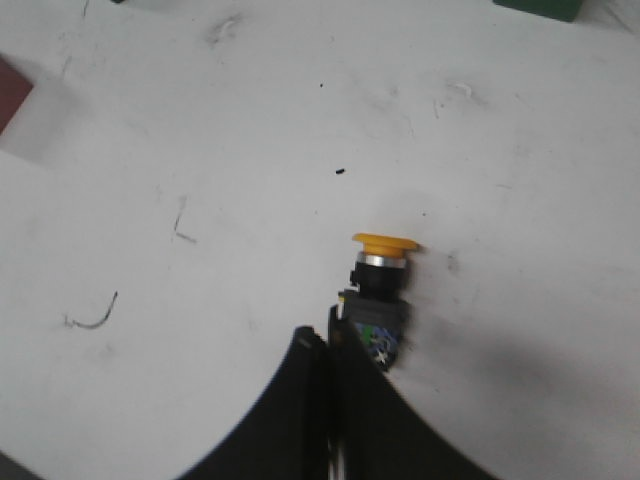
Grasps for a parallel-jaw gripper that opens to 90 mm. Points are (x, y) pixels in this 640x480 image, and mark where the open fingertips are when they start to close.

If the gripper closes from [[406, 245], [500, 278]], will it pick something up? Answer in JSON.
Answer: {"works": false, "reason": "finger_hits_object"}

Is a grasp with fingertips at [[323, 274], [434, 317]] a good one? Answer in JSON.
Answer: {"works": true}

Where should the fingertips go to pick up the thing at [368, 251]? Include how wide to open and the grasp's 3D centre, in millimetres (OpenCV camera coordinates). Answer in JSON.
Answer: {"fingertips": [[326, 280], [429, 313]], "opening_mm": 64, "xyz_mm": [36, 40, 293]}

